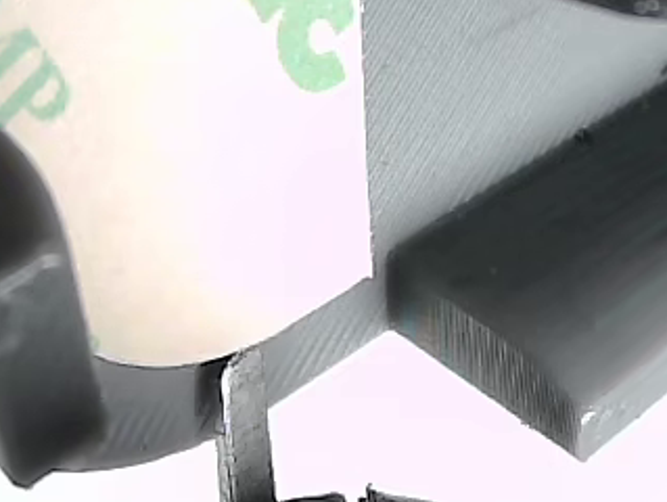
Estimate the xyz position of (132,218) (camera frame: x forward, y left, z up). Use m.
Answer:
(0.093, 0.013, 0.002)

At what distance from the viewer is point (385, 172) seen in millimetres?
112

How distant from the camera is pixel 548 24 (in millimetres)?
118

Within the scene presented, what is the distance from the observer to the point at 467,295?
0.114m

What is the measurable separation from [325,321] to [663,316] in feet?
0.089

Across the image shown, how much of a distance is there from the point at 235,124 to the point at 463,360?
31 mm

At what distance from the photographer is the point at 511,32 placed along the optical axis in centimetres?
11.4

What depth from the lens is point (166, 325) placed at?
101 mm

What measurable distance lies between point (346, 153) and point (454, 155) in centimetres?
1.4

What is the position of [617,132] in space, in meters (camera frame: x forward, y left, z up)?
(0.130, -0.026, 0.011)

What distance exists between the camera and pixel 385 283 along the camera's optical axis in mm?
119

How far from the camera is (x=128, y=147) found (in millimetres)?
90

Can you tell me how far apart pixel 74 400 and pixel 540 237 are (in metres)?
0.061

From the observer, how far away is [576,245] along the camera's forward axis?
11.9cm

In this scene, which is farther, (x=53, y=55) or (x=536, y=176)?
(x=536, y=176)

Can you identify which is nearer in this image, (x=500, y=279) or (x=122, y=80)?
(x=122, y=80)

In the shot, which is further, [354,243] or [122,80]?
[354,243]

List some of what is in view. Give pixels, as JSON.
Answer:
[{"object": "protective film", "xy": [191, 126]}]
